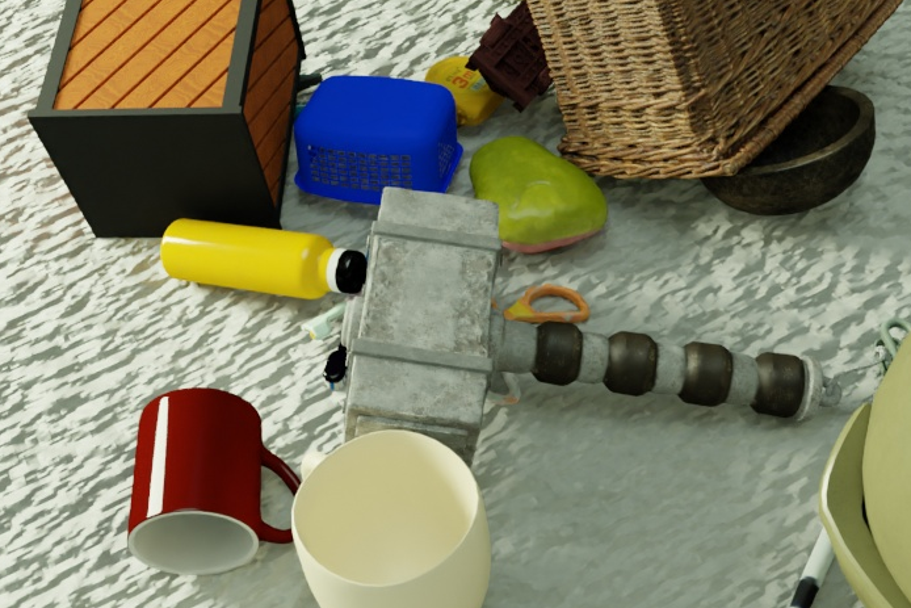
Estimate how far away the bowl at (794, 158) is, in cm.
82.1
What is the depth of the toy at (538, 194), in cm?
84.0
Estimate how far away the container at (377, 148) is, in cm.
87.4
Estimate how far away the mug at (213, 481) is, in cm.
70.1
